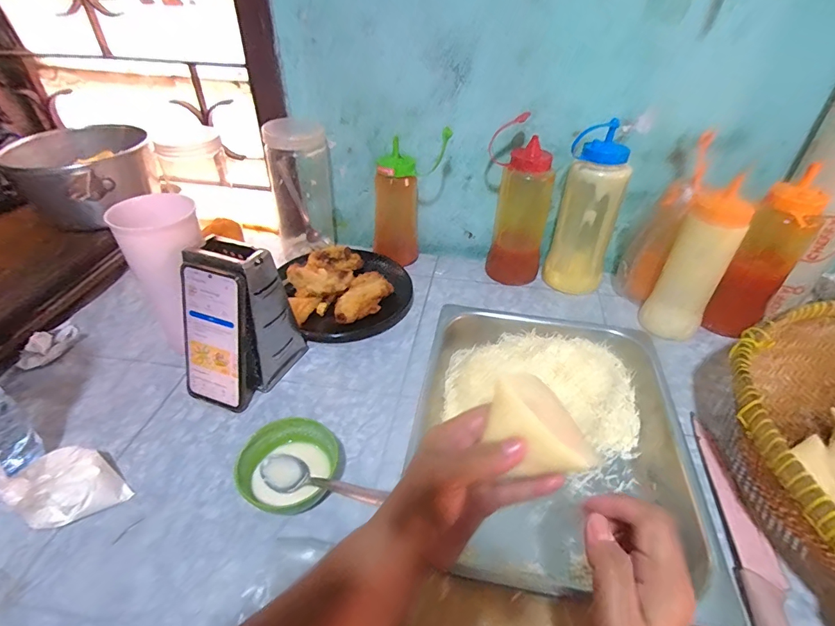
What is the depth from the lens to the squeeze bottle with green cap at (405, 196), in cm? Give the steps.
Edge pixels: (445, 126), (405, 266)
Actual span across the view: about 23.7 cm
Span in the image = sqrt((445 - 405)^2 + (266 - 126)^2) = 146 px
Focal length: about 430 px
Distance from the camera = focal length * actual span / span in the image = 430 * 23.7 / 146 = 69.8 cm
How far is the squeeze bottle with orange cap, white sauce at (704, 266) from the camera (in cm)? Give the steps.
Edge pixels: (742, 173), (660, 337)
Actual span across the view: about 24.4 cm
Span in the image = sqrt((742 - 660)^2 + (337 - 173)^2) = 183 px
Distance from the camera = focal length * actual span / span in the image = 430 * 24.4 / 183 = 57.3 cm
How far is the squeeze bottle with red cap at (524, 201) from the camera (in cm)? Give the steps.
Edge pixels: (532, 135), (525, 285)
Actual span across the view: about 23.6 cm
Span in the image = sqrt((532 - 525)^2 + (285 - 135)^2) = 150 px
Distance from the camera = focal length * actual span / span in the image = 430 * 23.6 / 150 = 67.7 cm
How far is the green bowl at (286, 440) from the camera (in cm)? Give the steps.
Edge pixels: (234, 465), (344, 465)
Actual span across the view: about 10.8 cm
Span in the image = 344 - 234 = 110 px
Distance from the camera = focal length * actual span / span in the image = 430 * 10.8 / 110 = 42.2 cm
